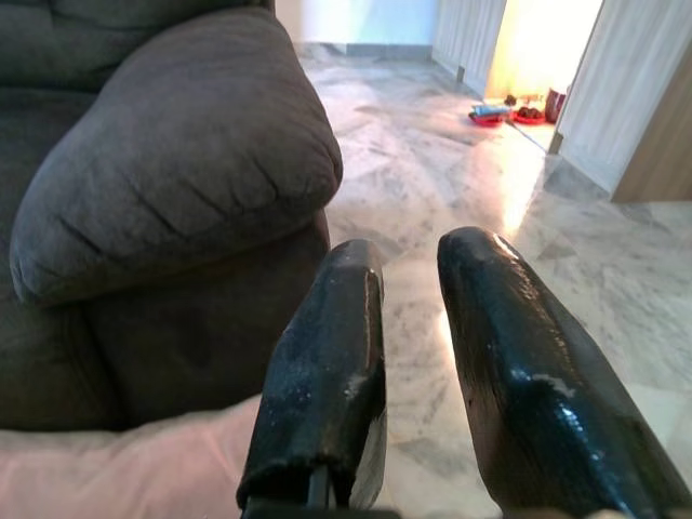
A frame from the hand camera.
Estimate the real-world distance between the spot at pixel (x=60, y=475) and the spot at pixel (x=621, y=254). A rough figure will do. Reply in plain English.

It's about 1325 millimetres.

If you stretched a string from the spot at pixel (x=180, y=194) straight to the spot at pixel (x=612, y=269), how long would it be? A rough figure will do. Reply in plain English.

My estimate is 1184 millimetres.

Depth estimate for the spot at pixel (x=195, y=197), please. A rough figure will do. Reply in plain English.

It's about 301 millimetres away.

distance from camera to the spot at pixel (x=621, y=254)? A rough figure will do. Reply in plain English.

Depth: 1197 millimetres.

Which object has the greater depth, the spot at pixel (x=612, y=269) or the spot at pixel (x=325, y=151)? Reply in plain English.

It's the spot at pixel (x=612, y=269).

